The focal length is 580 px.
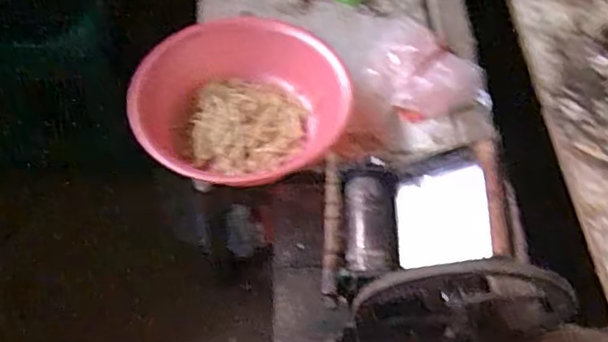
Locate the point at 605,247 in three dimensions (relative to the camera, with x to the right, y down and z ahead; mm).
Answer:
(536, 138, 1039)

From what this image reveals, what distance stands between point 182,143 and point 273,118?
19.9cm

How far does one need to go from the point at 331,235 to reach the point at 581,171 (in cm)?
62.6

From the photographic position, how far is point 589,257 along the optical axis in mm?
1035

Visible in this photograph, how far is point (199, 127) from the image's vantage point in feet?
4.00

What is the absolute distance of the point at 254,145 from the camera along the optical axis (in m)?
1.19

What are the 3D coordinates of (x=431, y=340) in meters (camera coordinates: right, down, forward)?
(0.199, 0.266, 0.892)

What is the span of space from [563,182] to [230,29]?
2.439ft

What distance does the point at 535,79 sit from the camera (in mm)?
1303

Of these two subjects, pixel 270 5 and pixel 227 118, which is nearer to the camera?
pixel 227 118

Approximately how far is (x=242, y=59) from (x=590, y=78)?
759 mm

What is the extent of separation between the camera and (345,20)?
1448mm

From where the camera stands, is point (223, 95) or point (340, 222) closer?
point (340, 222)

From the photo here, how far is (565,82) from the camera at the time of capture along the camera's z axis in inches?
50.76

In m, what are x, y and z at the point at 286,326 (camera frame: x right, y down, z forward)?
(-0.031, 0.269, 0.976)

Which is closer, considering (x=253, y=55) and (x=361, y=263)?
(x=361, y=263)

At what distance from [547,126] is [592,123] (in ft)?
0.30

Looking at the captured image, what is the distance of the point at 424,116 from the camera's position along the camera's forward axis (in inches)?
49.35

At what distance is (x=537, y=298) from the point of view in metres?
0.67

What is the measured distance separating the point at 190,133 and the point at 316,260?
1.354 feet

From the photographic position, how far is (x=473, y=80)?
127.7cm

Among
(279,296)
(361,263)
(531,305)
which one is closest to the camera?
(531,305)

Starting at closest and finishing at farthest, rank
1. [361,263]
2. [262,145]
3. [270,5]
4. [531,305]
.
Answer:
[531,305] → [361,263] → [262,145] → [270,5]
